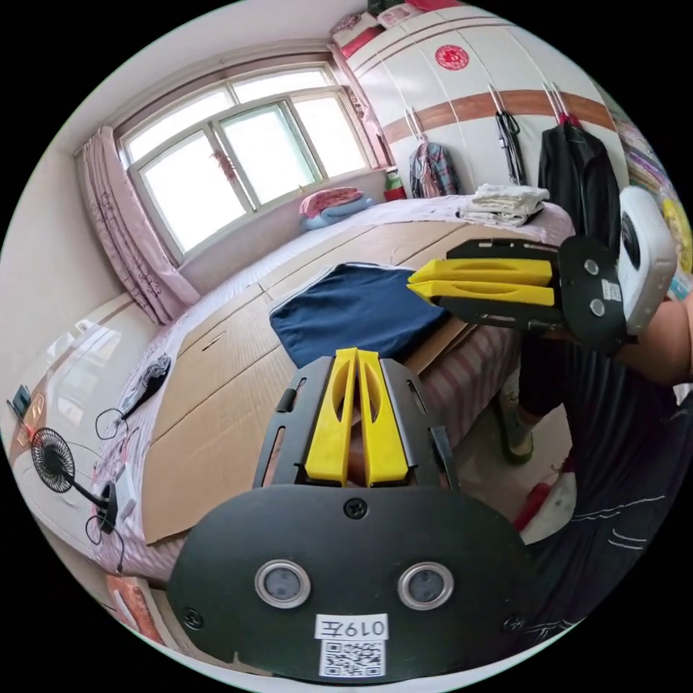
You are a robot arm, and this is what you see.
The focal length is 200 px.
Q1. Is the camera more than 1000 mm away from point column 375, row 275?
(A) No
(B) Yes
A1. A

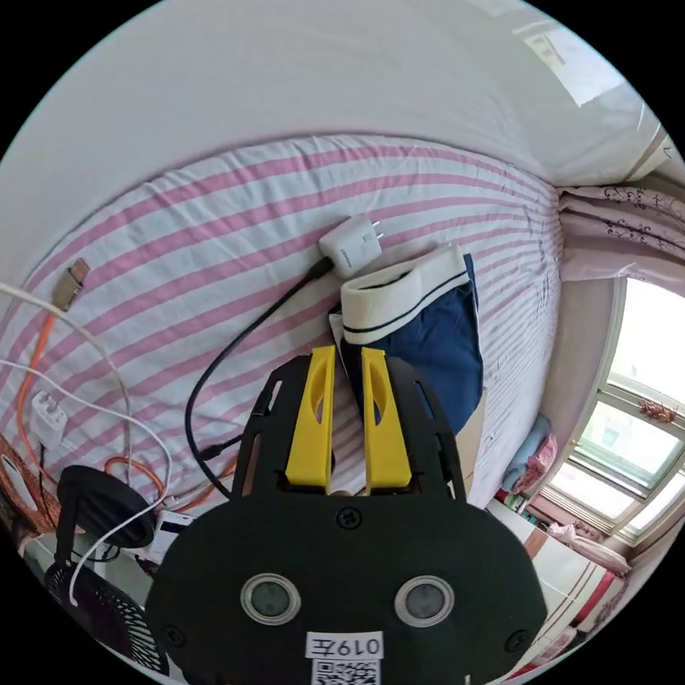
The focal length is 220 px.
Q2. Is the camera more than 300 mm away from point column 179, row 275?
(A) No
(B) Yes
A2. A

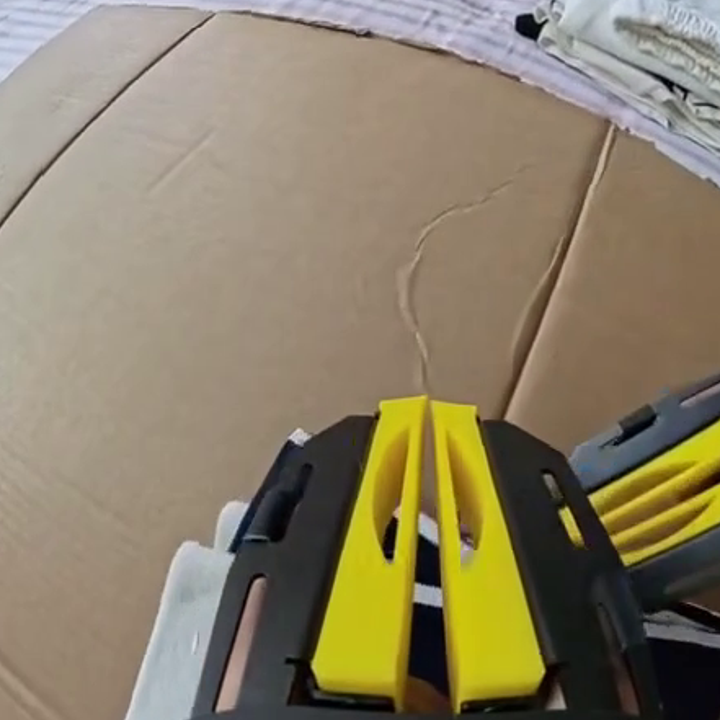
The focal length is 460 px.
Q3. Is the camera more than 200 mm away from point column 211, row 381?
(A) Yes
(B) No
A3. A

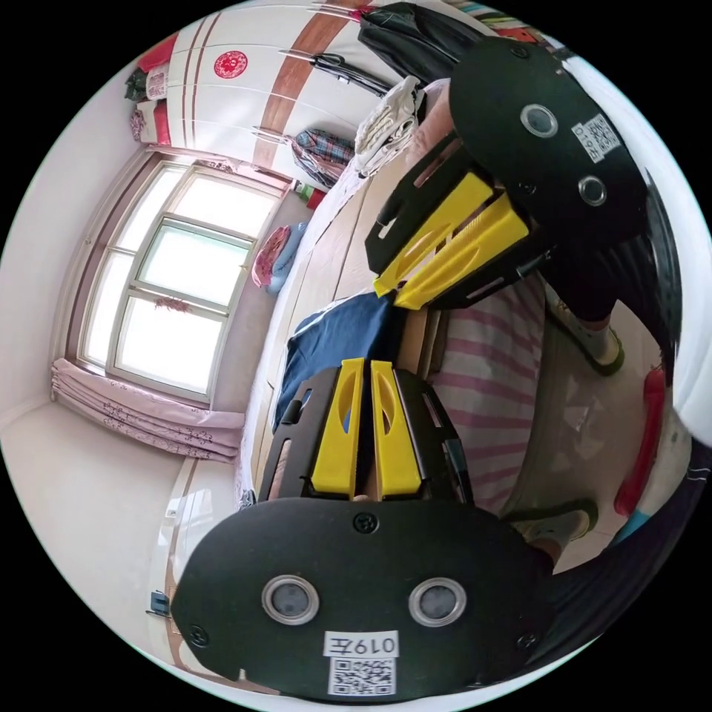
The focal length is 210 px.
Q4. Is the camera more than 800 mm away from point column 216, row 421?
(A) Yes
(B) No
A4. A

